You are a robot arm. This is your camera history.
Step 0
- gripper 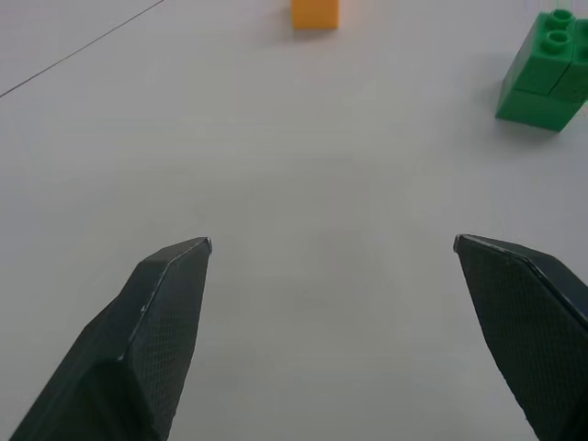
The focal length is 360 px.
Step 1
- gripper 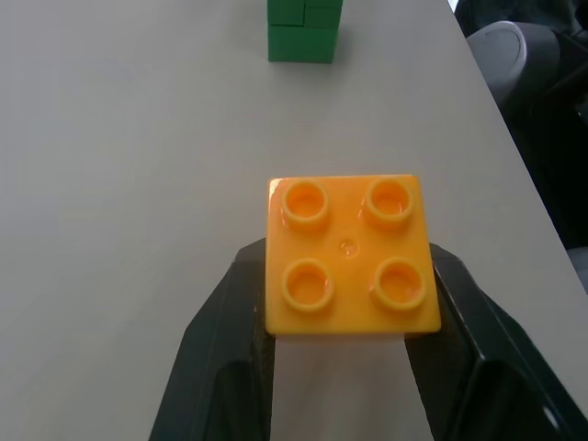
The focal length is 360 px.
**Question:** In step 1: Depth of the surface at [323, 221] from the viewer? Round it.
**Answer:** About 7 centimeters

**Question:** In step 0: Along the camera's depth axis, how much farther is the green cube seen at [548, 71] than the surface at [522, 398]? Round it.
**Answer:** About 8 centimeters

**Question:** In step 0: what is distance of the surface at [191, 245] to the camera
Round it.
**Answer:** About 9 centimeters

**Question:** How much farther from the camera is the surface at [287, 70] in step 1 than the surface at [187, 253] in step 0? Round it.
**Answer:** 9 centimeters

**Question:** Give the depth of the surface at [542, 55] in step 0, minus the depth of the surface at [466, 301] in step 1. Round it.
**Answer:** 9 centimeters

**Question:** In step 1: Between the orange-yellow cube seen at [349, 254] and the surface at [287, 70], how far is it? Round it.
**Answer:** About 13 centimeters

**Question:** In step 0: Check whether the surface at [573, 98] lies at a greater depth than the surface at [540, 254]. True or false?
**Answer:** True

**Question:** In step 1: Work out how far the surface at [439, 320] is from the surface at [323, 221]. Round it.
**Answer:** About 3 centimeters

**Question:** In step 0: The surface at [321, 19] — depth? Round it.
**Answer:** About 23 centimeters

